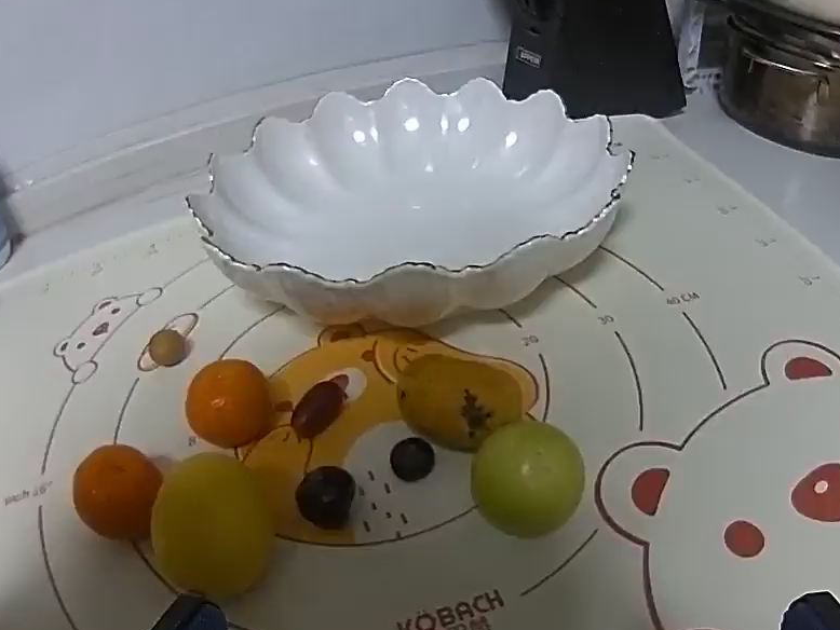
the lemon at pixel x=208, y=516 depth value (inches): 9.6
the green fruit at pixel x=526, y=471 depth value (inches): 10.6
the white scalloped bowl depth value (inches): 18.9
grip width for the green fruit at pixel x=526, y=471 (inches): 1.9
